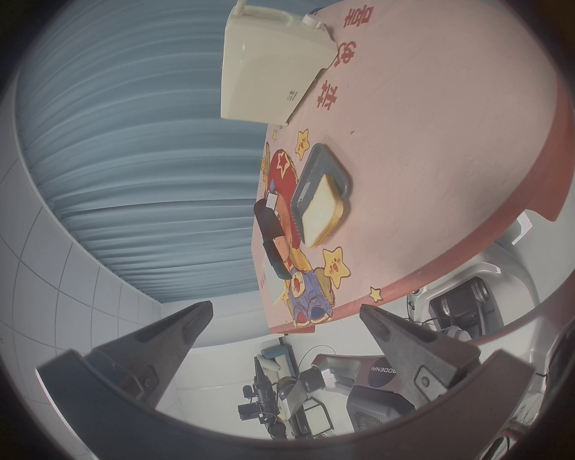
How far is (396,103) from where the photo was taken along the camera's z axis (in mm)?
104

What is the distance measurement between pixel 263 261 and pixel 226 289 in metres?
2.926

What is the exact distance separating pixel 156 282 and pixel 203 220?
1.900 metres

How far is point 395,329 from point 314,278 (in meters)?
0.238

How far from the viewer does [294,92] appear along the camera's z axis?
0.225 metres

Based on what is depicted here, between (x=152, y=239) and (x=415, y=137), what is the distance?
79.48 inches

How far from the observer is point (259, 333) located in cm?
324.2

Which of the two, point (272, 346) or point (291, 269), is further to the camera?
point (272, 346)

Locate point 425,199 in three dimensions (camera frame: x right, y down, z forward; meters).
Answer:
(0.116, -0.025, 0.103)

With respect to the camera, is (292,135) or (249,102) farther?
(292,135)

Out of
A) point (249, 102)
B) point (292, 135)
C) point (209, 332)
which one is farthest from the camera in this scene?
point (209, 332)

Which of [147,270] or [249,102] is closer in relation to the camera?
[249,102]

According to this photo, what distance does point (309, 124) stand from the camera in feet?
0.823

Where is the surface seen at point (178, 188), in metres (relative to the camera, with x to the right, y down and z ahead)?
(-0.852, -0.323, 1.044)

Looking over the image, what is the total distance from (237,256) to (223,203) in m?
1.037

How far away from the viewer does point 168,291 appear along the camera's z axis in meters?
2.517

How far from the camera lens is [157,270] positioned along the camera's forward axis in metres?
1.830

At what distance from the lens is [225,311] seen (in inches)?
131.58

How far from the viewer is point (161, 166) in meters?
0.882

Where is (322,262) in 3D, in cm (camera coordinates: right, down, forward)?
(6.1, 5.6, 25.9)

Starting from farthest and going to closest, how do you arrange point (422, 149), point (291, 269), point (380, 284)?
point (291, 269) → point (380, 284) → point (422, 149)

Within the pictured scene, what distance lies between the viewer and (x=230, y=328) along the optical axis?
3.174 m
